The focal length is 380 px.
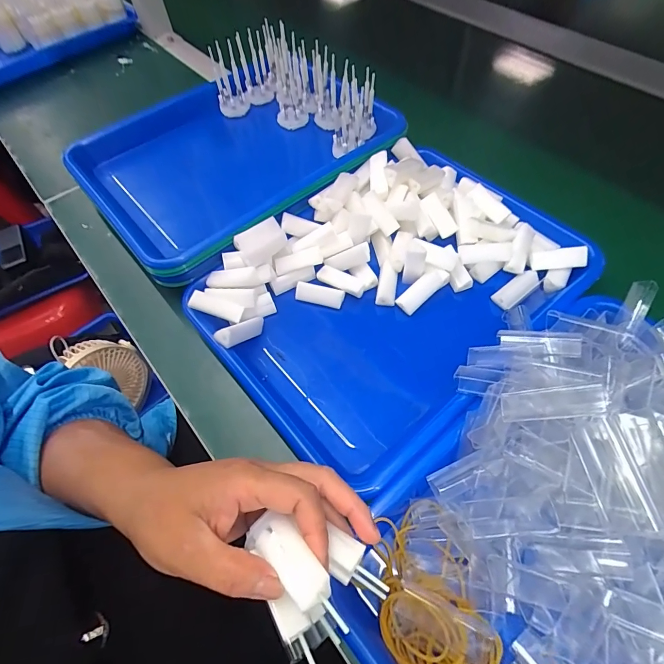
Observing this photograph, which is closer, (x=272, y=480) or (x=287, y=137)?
(x=272, y=480)

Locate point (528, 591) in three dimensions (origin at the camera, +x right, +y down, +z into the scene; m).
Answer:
(0.123, 0.163, 0.238)

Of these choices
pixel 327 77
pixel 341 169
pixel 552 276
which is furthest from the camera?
pixel 327 77

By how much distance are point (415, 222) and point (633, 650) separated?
1.118 ft

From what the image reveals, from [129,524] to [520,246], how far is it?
38.1 cm

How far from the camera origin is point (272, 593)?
0.625ft

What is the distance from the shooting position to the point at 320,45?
1.437ft

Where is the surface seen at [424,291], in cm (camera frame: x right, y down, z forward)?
(8.8, -3.8, 35.9)

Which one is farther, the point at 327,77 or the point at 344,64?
the point at 327,77

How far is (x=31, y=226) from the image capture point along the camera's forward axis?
0.861m

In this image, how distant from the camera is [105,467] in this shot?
24.5cm

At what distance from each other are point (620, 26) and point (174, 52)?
1.565m

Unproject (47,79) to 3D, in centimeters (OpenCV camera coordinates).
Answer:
(-47.1, -41.8, 63.0)

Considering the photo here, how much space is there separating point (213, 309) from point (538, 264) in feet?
0.994

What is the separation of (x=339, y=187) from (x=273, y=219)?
0.249 ft

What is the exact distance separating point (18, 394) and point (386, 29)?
973 millimetres

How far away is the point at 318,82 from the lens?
0.456m

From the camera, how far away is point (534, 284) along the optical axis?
1.170 feet

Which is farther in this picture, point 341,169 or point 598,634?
point 341,169

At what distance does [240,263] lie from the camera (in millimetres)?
353

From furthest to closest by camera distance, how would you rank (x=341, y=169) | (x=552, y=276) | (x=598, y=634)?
(x=341, y=169)
(x=552, y=276)
(x=598, y=634)

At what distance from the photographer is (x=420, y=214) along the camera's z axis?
0.376 m

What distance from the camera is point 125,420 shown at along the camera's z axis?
34.6cm
